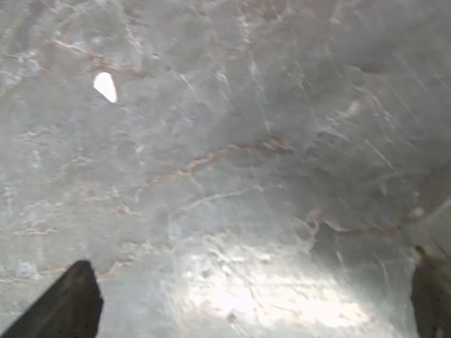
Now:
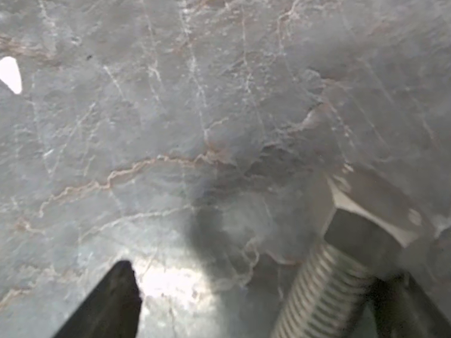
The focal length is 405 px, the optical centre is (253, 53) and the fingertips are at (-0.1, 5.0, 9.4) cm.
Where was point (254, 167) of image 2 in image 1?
[309, 151]
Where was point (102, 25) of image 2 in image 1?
[177, 41]
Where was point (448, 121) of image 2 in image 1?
out of view
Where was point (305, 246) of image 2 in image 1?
[358, 215]
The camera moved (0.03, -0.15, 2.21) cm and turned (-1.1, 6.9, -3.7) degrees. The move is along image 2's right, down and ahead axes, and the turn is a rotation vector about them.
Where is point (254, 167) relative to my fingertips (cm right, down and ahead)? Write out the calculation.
Match in image 1: (309, 151)
Lens distortion: small
Without the rotation = (309, 151) rotated by (1.1, -6.9, 3.7) degrees = (254, 144)
Disparity in y = 144 - 167 = -23 px
Pixels from centre = 144 - 53 = 91 px
Depth = (focal length · move down - pixels from centre · move ahead) / disparity = (405 · (-0.15) - 91 · 2.21) / (-23) = (-60.75 - 201.11) / (-23) = -261.86 / (-23) = 11.4 cm
Right of the camera ≈ 0.0 cm
Down from the camera ≈ 3.0 cm
From the fingertips = (right, down, depth) - fingertips = (0.0, 3.0, 11.4) - (-0.1, 5.0, 9.4) = (0.1, -2.0, 2.0) cm
Between the fingers? no
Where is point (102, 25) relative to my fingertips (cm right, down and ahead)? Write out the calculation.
Match in image 1: (177, 41)
Lens distortion: small
Without the rotation = (177, 41) rotated by (1.1, -6.9, 3.7) degrees = (126, 26)
Disparity in x = 126 - 102 = 24 px
Pixels from centre = 126 - 253 = -127 px
Depth = (focal length · move right - pixels from centre · move ahead) / disparity = (405 · 0.03 - (-127) · 2.21) / 24 = (12.15 - (-280.67)) / 24 = 292.82 / 24 = 12.2 cm
Right of the camera = (x - centre x) · depth / focal length = (102 - 253) · 12.2 / 405 = -4.5 cm
Down from the camera = (y - centre y) · depth / focal length = (25 - 53) · 12.2 / 405 = -0.8 cm
From the fingertips = (right, down, depth) - fingertips = (-4.5, -0.8, 12.2) - (-0.1, 5.0, 9.4) = (-4.4, -5.8, 2.8) cm
Between the fingers? no
